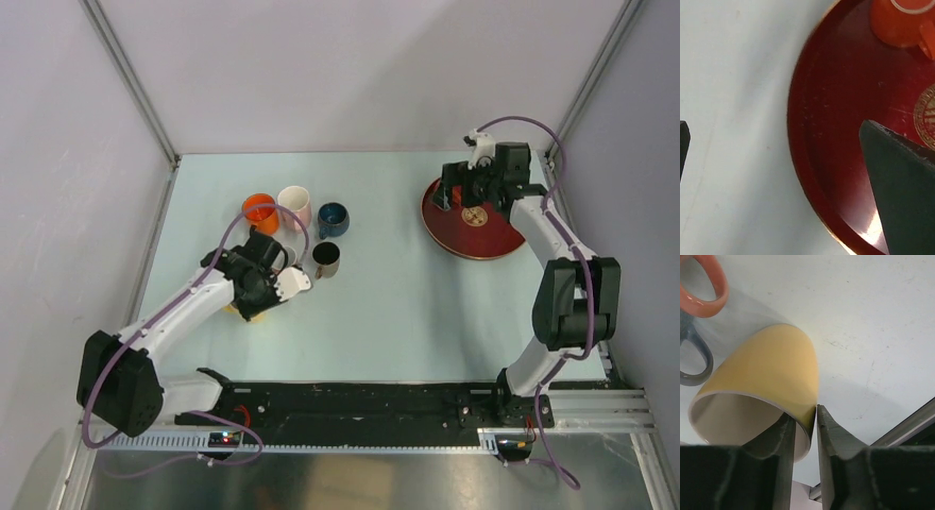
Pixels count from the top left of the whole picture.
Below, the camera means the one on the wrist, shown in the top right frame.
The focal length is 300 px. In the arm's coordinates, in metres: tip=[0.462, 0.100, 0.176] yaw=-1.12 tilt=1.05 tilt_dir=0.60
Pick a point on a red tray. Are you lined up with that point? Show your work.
Red tray: at (848, 137)
Where the gripper would land if it went straight down: (814, 131)
Error right in the image: about 0.034 m
Error up in the image: about -0.006 m
Image right, in the arm's axes = (cos(yaw), sin(yaw)) = (cos(-1.12), sin(-1.12)) = (0.436, -0.900)
Image up, in the arm's axes = (-sin(yaw), cos(yaw)) = (0.900, 0.436)
Move = error right * image right + error up * image up = 0.034 * (0.436, -0.900) + (-0.006) * (0.900, 0.436) = (0.009, -0.033) m
Goal = tip + move = (0.462, 0.100) + (0.009, -0.033) = (0.471, 0.067) m
Distance to move = sqrt(0.009^2 + (-0.033)^2) = 0.034 m
Lined up (within 0.02 m)? 0.034 >= 0.02, so no
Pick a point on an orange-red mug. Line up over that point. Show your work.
Orange-red mug: at (907, 4)
Where the gripper would land if it went straight down: (814, 131)
Error right in the image: about 0.084 m
Error up in the image: about 0.098 m
Image right, in the arm's axes = (cos(yaw), sin(yaw)) = (cos(-1.12), sin(-1.12)) = (0.436, -0.900)
Image up, in the arm's axes = (-sin(yaw), cos(yaw)) = (0.900, 0.436)
Move = error right * image right + error up * image up = 0.084 * (0.436, -0.900) + 0.098 * (0.900, 0.436) = (0.125, -0.033) m
Goal = tip + move = (0.462, 0.100) + (0.125, -0.033) = (0.587, 0.067) m
Distance to move = sqrt(0.125^2 + (-0.033)^2) = 0.129 m
Already lined up (within 0.02 m)? 0.129 >= 0.02, so no
